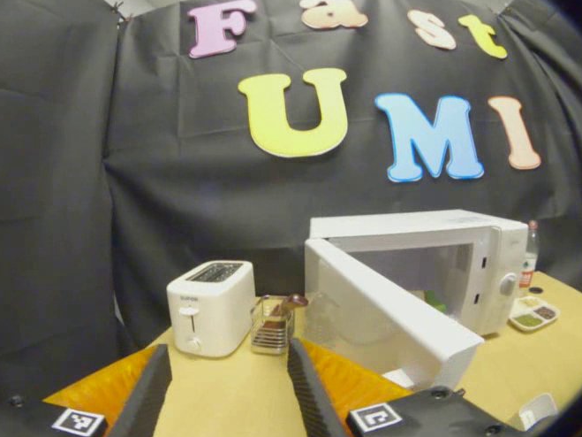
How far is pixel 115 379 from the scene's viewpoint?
0.284 feet

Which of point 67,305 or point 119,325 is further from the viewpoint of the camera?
point 119,325

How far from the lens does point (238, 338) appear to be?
54.2cm

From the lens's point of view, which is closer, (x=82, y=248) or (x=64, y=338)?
(x=64, y=338)

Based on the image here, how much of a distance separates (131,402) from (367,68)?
104.5 centimetres

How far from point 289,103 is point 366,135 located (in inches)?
10.54

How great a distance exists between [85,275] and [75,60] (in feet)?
2.774

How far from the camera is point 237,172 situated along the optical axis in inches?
32.23

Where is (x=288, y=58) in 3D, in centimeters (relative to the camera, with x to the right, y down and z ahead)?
(2.5, -61.8, 83.5)

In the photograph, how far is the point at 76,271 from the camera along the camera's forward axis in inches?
24.93

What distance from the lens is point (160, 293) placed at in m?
0.833

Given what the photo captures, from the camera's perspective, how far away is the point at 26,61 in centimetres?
41.3

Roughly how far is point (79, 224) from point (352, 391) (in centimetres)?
87.1

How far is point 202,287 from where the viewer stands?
485mm

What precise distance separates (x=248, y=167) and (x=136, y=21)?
99.6 cm

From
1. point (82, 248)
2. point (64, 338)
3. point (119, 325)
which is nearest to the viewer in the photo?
point (64, 338)

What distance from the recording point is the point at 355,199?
0.834 m

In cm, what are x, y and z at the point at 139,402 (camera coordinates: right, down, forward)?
(-5.1, 8.0, 7.3)

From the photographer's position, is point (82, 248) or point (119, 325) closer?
point (82, 248)

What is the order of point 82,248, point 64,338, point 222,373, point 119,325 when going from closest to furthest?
point 222,373 → point 64,338 → point 82,248 → point 119,325

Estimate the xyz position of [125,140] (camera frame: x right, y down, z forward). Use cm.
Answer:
(-54.1, -30.6, 79.8)

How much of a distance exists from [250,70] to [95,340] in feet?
3.744

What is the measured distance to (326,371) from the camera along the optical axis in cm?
10.6
